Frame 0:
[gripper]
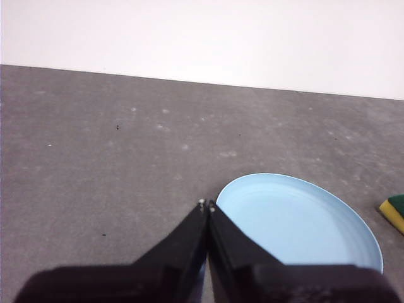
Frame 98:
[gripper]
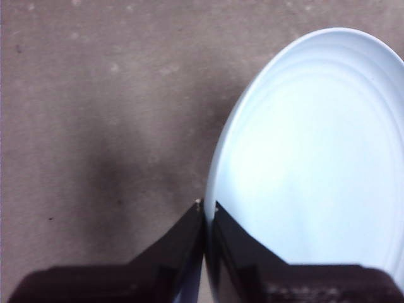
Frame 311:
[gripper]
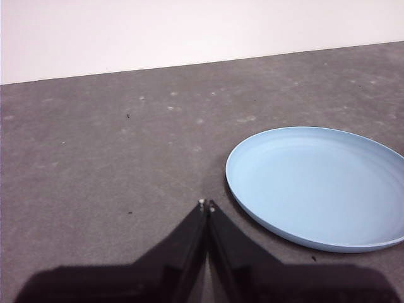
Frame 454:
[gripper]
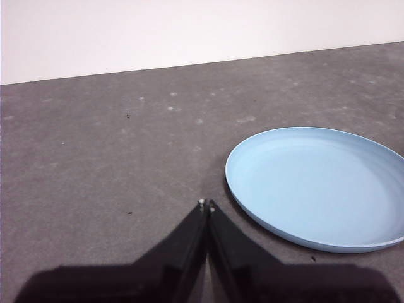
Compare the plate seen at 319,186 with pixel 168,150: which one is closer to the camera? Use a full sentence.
Between the plate seen at 319,186 and pixel 168,150, the one closer to the camera is the plate seen at 319,186.
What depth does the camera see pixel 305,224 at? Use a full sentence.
The estimated depth of pixel 305,224 from the camera is 27.1 centimeters.
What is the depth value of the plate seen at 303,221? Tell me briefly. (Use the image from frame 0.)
The plate seen at 303,221 sits 38.3 centimeters from the camera.
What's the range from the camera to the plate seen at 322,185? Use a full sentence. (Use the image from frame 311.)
Along the camera's viewing axis, the plate seen at 322,185 is 31.6 centimeters out.
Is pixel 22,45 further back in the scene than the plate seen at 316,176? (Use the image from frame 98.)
Yes
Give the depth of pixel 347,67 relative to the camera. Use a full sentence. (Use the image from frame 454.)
From where the picture was taken, pixel 347,67 is about 69.6 centimeters away.
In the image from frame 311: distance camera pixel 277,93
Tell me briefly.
The image puts pixel 277,93 at a depth of 57.5 centimeters.
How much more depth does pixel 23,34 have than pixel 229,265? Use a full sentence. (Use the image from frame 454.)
The offset in depth of pixel 23,34 relative to pixel 229,265 is 55.8 centimeters.
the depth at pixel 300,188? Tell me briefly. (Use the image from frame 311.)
The distance from the camera to pixel 300,188 is 31.4 centimeters.
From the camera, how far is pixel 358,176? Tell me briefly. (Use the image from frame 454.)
Measured from the camera, pixel 358,176 is 32.6 centimeters away.
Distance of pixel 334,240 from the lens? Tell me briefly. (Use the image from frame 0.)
Along the camera's viewing axis, pixel 334,240 is 36.1 centimeters out.
